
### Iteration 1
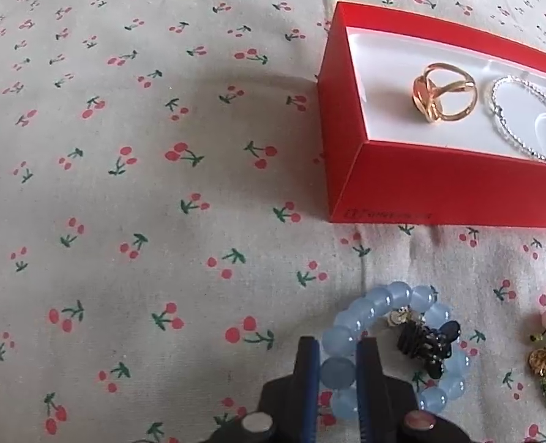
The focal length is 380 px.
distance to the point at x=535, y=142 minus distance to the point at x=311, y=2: -2.9 inches

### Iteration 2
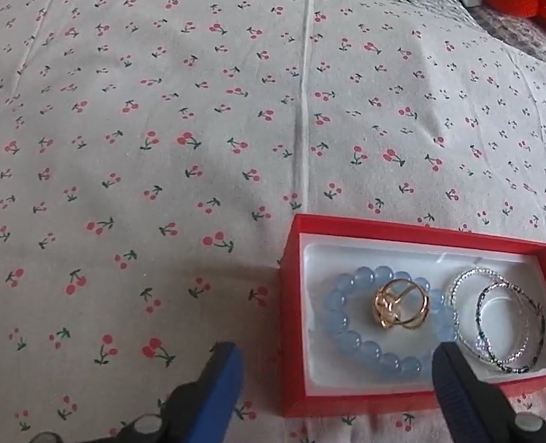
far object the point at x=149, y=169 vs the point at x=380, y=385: The point at x=149, y=169
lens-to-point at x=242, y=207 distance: 9.6 inches

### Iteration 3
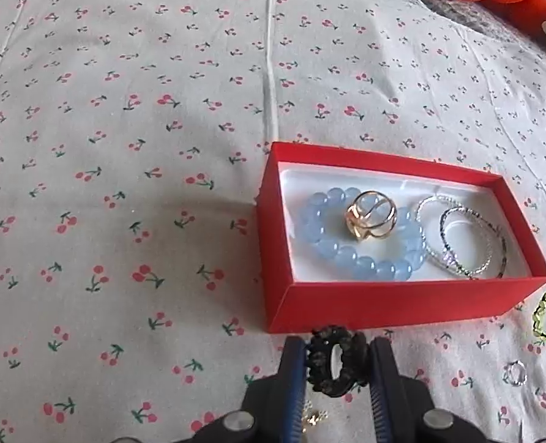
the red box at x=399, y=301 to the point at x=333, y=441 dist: 3.2 inches
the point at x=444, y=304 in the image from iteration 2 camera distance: 7.2 inches
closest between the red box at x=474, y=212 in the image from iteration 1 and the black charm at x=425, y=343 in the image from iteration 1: The black charm

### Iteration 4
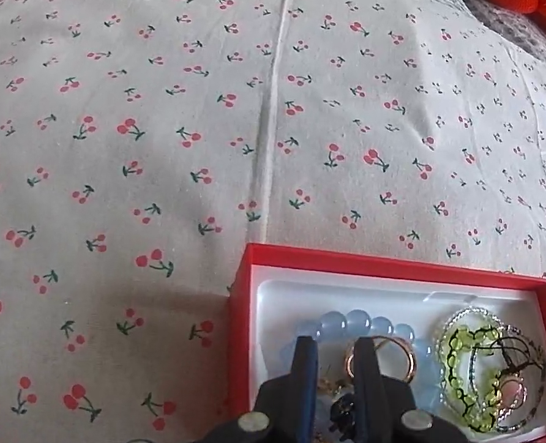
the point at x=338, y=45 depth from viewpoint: 11.5 inches
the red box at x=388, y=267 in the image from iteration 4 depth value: 6.1 inches
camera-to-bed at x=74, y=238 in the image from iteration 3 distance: 8.0 inches
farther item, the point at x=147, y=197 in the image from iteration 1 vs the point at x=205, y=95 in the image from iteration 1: The point at x=205, y=95 in the image from iteration 1
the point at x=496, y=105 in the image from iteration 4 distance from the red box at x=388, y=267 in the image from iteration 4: 11.3 inches
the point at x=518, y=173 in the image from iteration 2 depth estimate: 12.6 inches
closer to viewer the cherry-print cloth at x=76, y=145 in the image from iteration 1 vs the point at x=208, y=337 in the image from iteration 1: The point at x=208, y=337 in the image from iteration 1
